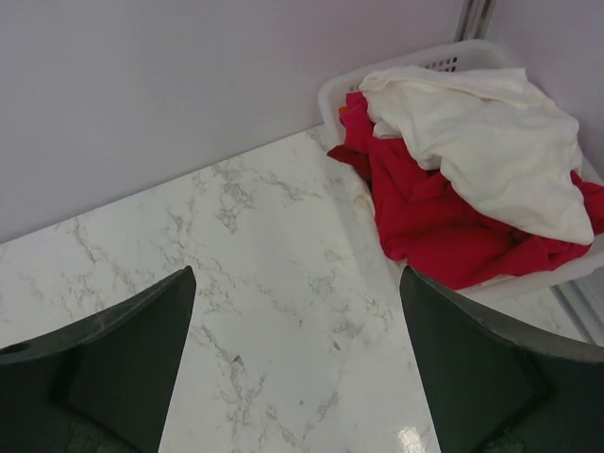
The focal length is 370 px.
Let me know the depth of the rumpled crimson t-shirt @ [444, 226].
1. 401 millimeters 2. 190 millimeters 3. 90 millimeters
1
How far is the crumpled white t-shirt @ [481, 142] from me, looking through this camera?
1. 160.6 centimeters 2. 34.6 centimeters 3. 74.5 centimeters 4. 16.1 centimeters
2
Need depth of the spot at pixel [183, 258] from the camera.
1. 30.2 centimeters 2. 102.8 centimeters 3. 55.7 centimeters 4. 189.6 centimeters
3
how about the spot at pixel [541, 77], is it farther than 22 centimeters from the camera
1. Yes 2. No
1
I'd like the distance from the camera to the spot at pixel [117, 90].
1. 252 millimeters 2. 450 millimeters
2
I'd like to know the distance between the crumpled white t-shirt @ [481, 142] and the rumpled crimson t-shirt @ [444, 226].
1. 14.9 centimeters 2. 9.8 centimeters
2
